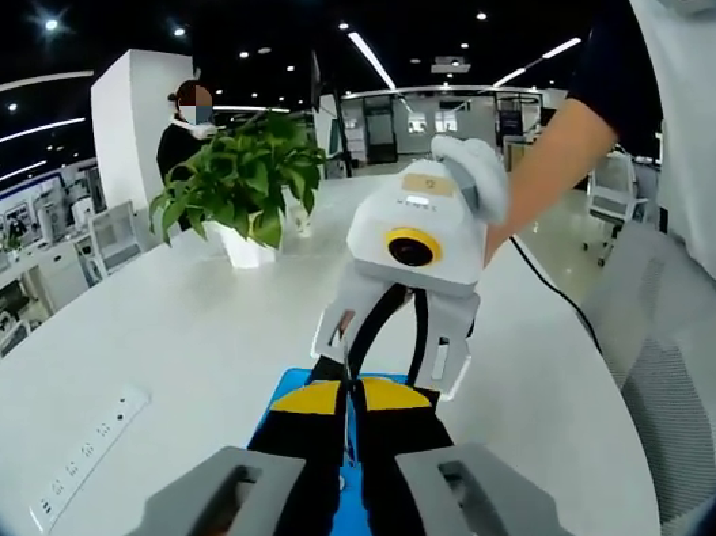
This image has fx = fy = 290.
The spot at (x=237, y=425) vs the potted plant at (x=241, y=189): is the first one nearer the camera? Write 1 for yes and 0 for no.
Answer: 1
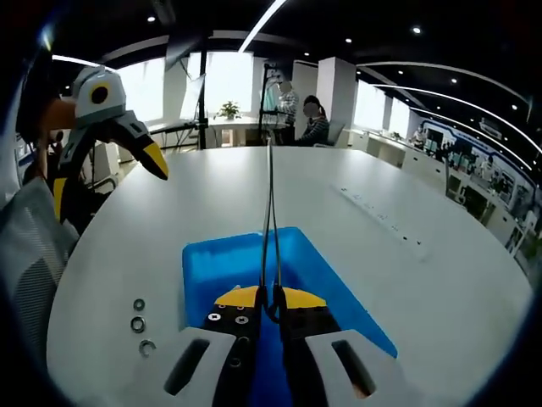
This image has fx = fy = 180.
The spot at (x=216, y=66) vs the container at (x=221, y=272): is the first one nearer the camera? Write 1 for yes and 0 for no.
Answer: 0
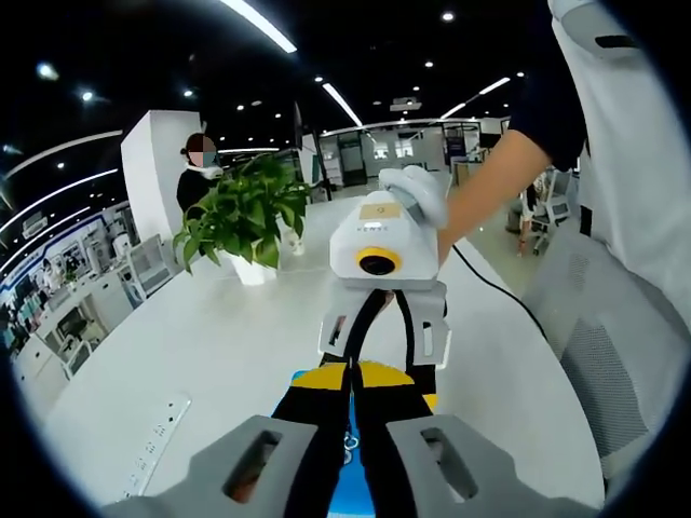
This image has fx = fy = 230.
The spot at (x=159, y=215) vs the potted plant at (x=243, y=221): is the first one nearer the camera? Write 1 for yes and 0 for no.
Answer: 0
